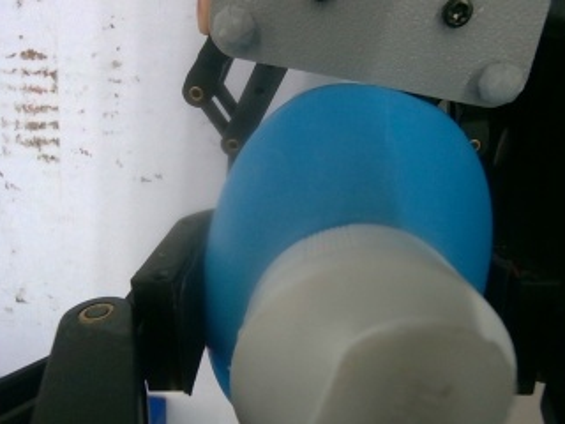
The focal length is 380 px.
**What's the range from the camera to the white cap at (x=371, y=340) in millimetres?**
about 50 millimetres

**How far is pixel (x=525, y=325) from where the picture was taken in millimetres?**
about 75 millimetres

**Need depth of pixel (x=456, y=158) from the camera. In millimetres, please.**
about 82 millimetres

